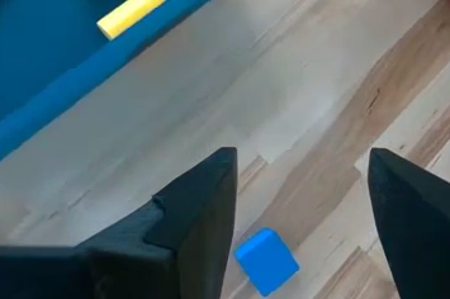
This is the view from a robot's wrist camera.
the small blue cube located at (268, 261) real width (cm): 3.2
